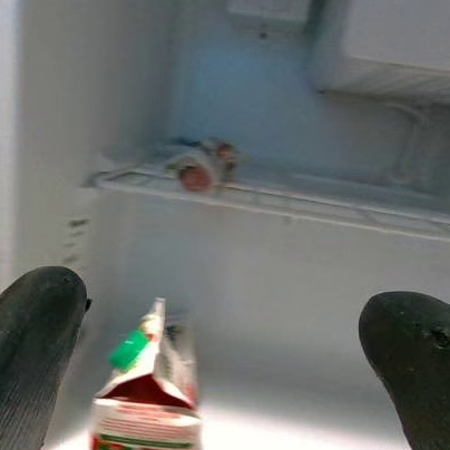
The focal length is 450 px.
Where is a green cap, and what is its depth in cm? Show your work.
Location: (124, 356)
Edges: (114, 367), (145, 335)
Span in pixels = √((145 - 114)² + (367 - 335)²) = 45 px
Physical span ≈ 2.8 cm
Distance = focal length · physical span / span in pixels = 450 · 2.8 / 45 = 28.0 cm
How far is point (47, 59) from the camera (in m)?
0.240
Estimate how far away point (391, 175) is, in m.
0.510
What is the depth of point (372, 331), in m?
0.097
